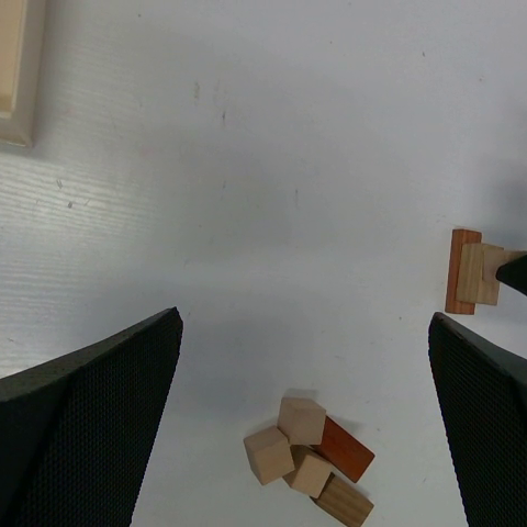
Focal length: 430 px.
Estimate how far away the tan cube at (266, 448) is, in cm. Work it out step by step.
Physical span ≈ 3.9 cm
Endpoints: (260, 432), (279, 478)
Span in the image = √((279 − 260)² + (478 − 432)²) = 50 px
Depth = focal length × physical span / span in the image = 430 × 3.9 / 50 = 33.5 cm
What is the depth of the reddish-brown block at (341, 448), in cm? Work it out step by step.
Physical span ≈ 2.9 cm
Endpoints: (331, 462), (352, 436)
Span in the image = √((352 − 331)² + (462 − 436)²) = 33 px
Depth = focal length × physical span / span in the image = 430 × 2.9 / 33 = 37.8 cm
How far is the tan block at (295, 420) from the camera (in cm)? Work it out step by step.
Physical span ≈ 3.9 cm
Endpoints: (279, 419), (324, 424)
Span in the image = √((324 − 279)² + (424 − 419)²) = 45 px
Depth = focal length × physical span / span in the image = 430 × 3.9 / 45 = 37.3 cm
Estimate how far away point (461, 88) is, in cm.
46.1
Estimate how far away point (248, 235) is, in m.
0.360
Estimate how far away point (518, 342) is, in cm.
51.2
